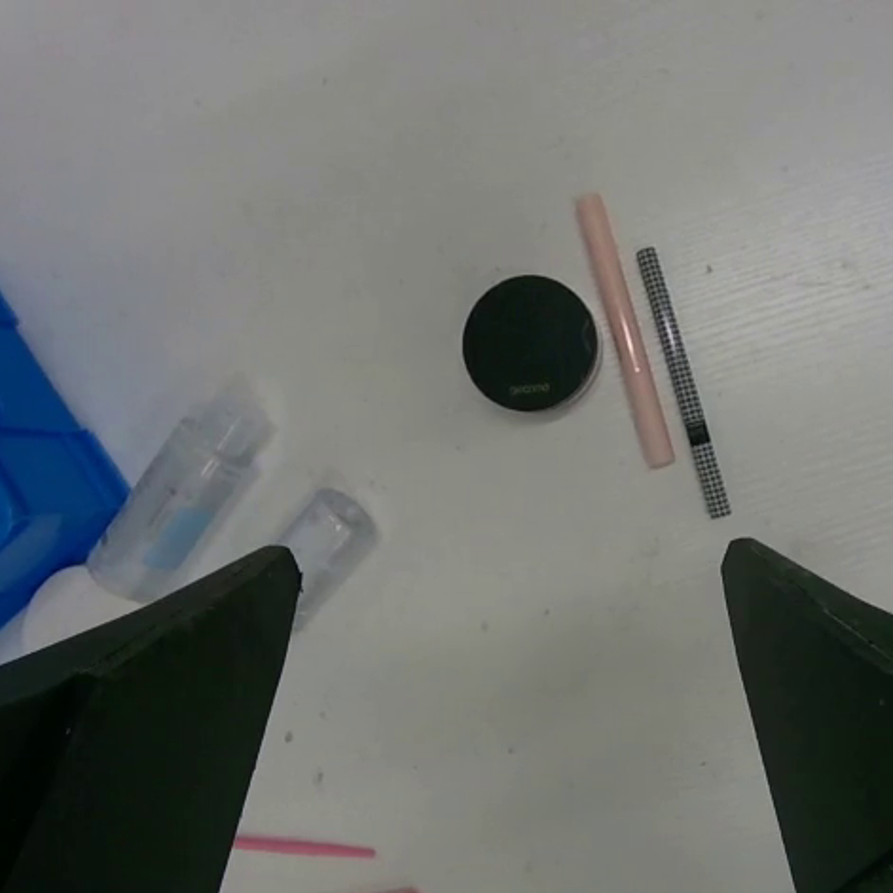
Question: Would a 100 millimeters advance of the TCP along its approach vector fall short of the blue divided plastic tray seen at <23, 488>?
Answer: yes

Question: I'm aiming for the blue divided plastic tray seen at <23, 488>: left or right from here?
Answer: left

